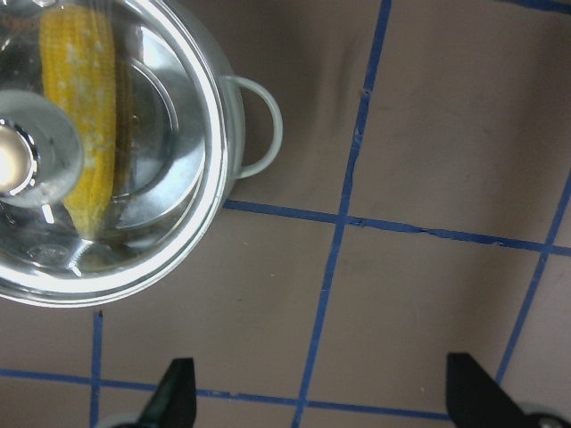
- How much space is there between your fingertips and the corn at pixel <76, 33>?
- ~278 mm
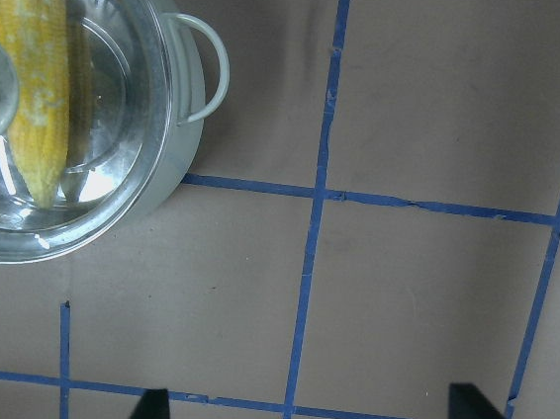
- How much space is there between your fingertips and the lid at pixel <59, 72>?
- ~312 mm
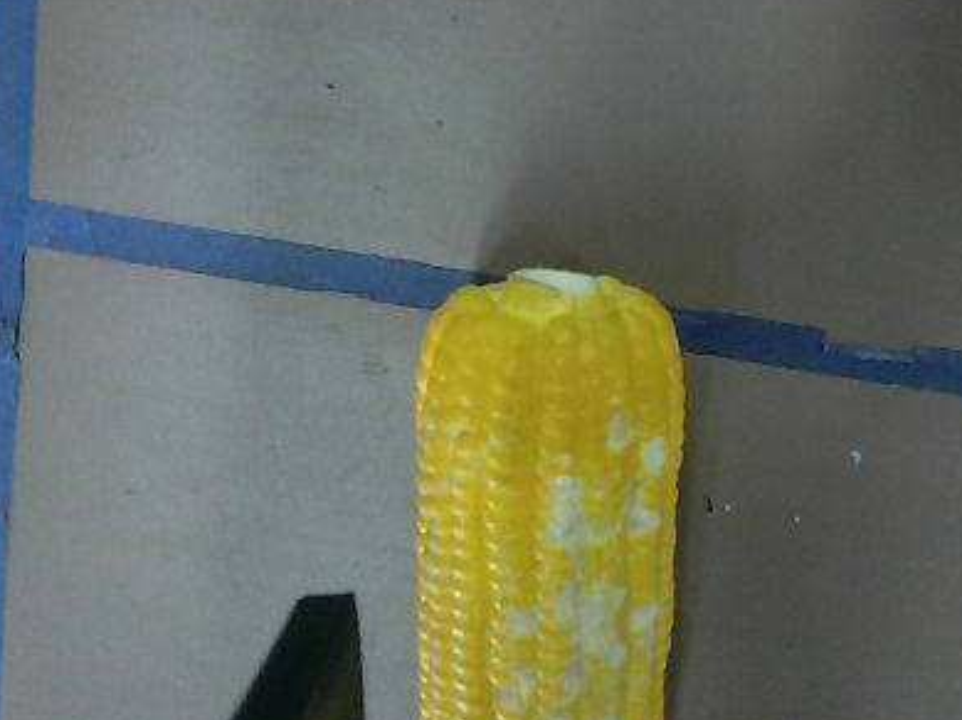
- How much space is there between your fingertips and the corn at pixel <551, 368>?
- ~52 mm
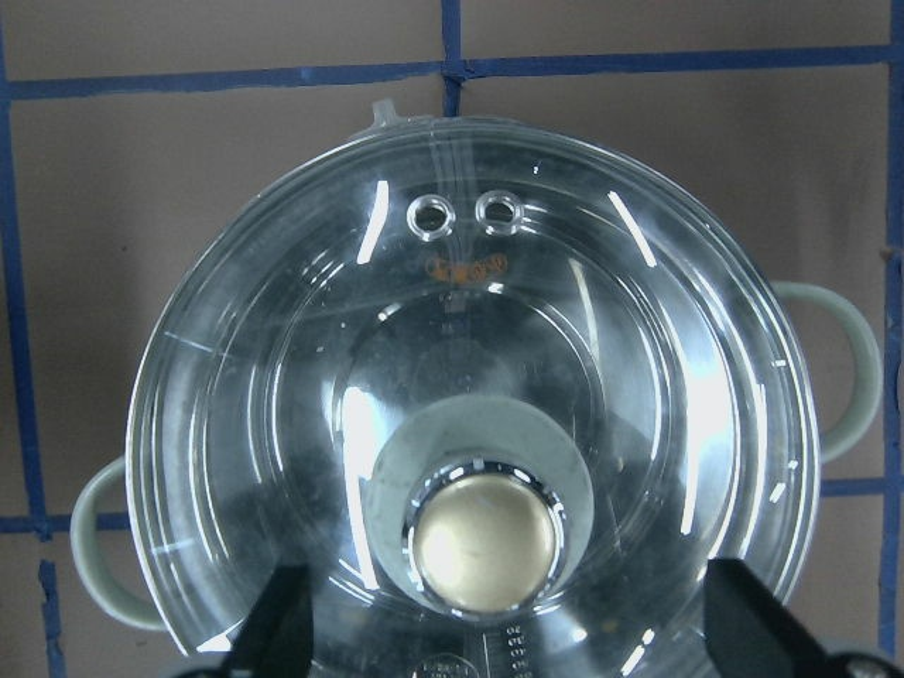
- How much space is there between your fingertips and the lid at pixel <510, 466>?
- ~27 mm
